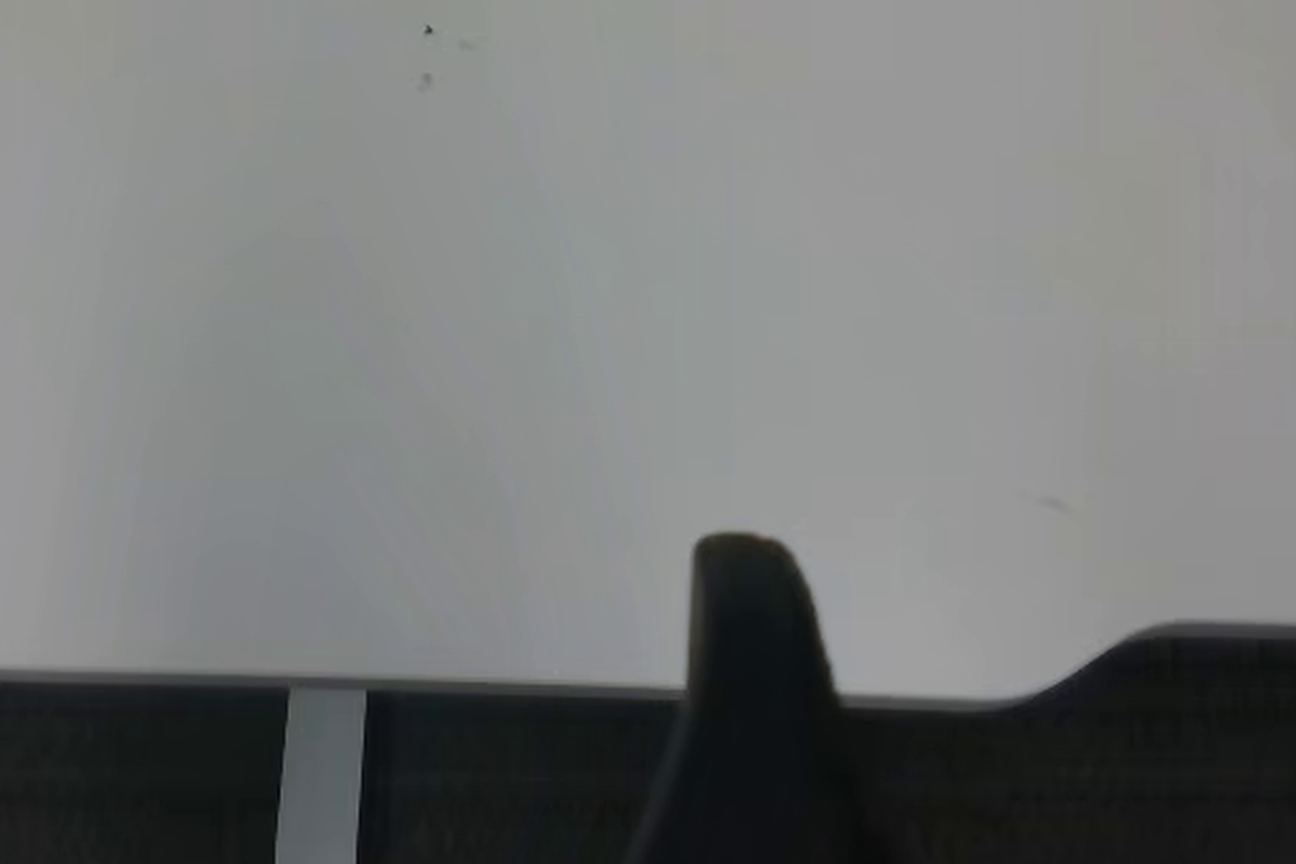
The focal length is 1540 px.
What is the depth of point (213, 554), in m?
0.465
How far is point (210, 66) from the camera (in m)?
0.548
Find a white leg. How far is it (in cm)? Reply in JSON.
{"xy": [322, 769], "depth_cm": 123.9}
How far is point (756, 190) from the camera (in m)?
0.527
